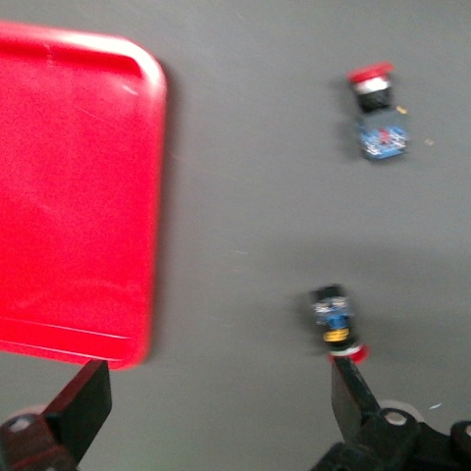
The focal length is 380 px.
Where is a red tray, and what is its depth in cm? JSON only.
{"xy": [45, 125], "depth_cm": 38.0}
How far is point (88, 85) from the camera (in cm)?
36.6
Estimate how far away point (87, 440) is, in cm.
13.0
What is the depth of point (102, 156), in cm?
38.3
